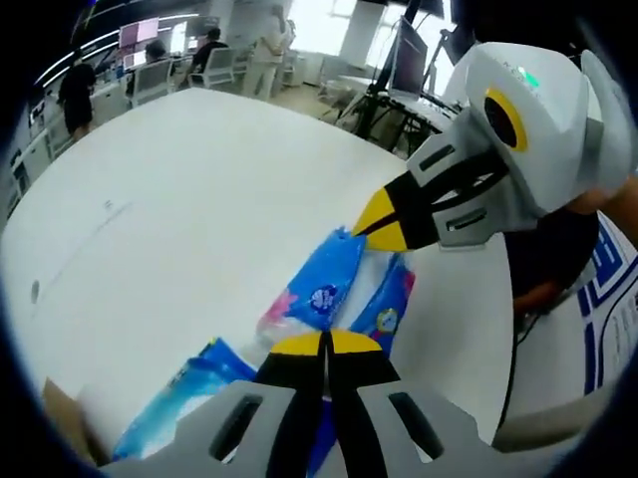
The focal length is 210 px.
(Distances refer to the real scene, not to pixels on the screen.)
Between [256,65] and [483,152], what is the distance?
3069 mm

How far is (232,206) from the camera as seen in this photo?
0.230m

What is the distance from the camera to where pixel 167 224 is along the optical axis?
0.190 meters

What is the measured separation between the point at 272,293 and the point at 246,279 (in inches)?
1.08

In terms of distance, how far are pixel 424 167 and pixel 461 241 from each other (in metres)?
0.053

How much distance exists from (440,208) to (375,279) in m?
0.068

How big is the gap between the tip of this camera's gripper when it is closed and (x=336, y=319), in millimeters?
10

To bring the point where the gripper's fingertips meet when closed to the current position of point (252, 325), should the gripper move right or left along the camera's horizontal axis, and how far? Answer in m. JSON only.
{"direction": "left", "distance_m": 0.059}

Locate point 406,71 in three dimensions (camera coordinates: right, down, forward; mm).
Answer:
(225, -471, 428)

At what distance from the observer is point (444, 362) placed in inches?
6.49

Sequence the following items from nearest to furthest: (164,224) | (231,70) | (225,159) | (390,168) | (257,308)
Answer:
(257,308) < (164,224) < (225,159) < (390,168) < (231,70)

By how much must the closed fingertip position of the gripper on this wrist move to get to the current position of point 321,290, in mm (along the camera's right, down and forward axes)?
(-1, -16, 11)

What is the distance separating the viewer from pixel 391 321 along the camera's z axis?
0.139m

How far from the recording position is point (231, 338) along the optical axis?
14.4 cm

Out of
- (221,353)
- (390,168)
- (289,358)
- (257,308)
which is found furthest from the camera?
(390,168)

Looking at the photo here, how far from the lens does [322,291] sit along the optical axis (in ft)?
0.441

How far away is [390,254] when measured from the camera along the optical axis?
0.164 metres

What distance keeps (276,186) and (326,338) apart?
0.705 feet

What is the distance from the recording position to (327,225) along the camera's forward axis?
9.69 inches

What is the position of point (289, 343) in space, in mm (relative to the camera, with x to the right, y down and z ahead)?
(-17, 49, 88)

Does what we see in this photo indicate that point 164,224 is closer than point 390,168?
Yes

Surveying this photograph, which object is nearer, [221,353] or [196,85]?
[221,353]

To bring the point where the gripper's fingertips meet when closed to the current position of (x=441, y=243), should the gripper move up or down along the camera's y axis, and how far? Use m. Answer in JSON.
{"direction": "up", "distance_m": 0.047}

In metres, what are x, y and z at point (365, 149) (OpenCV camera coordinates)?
(0.081, -0.183, 0.412)

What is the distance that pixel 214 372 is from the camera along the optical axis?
0.096 metres

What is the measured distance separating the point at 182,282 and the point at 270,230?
4.25 inches

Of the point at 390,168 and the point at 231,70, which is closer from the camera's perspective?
the point at 390,168
